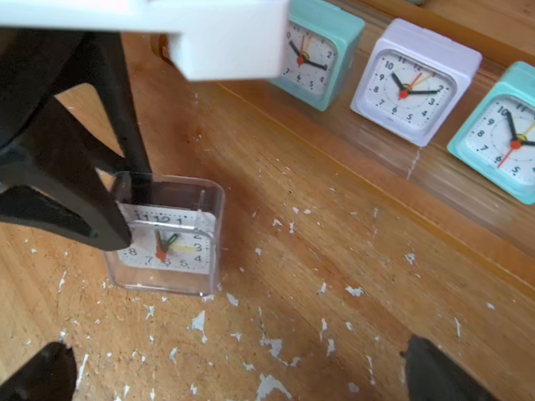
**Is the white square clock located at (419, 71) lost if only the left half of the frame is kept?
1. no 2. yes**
2

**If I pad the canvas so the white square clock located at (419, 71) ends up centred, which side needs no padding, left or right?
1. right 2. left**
2

